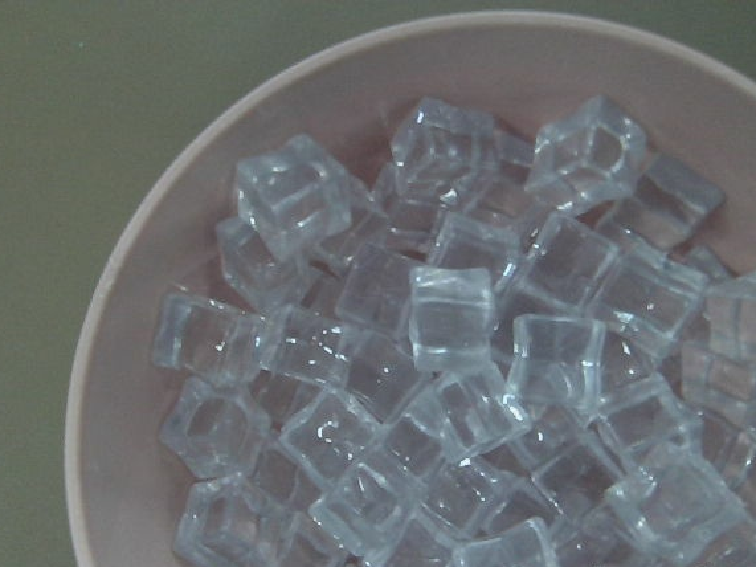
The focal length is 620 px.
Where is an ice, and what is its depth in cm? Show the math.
Location: (293, 191)
Edge pixels: (243, 219), (347, 173)
Size in the image = √((347 - 243)² + (219 - 173)²) = 114 px
Real size ≈ 3.0 cm
Distance = focal length · real size / size in the image = 620 · 3.0 / 114 = 16.3 cm
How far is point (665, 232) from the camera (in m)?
0.17
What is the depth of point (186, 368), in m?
0.17
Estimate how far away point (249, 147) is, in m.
0.15
